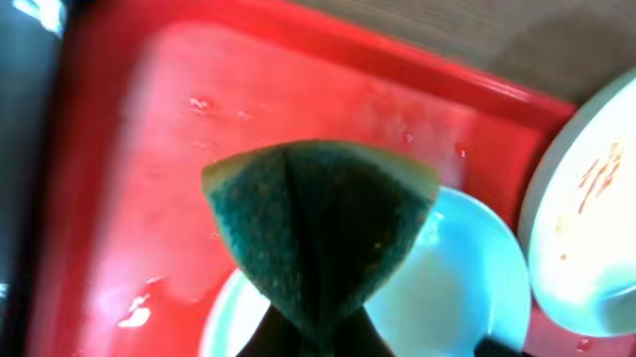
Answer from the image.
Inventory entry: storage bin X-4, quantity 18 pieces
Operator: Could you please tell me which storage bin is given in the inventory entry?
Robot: X-4
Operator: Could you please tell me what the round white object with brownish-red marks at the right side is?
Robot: A smeared white dish
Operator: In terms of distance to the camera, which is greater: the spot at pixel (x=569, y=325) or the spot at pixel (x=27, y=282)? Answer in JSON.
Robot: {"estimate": "spot at pixel (x=569, y=325)"}
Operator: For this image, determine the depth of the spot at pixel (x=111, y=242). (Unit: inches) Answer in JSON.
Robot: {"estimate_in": 6.2}
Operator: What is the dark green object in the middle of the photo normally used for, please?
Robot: Scrubbing and washing dishes
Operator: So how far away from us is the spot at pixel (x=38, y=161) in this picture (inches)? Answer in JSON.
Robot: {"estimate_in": 5.6}
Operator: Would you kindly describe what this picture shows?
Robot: A dark green sponge with a yellowish edge is held by a gripper above a wet red tray with a pale blue dish in it, and a white dish with brownish-red marks is at the right.
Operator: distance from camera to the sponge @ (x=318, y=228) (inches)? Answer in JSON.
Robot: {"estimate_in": 2.7}
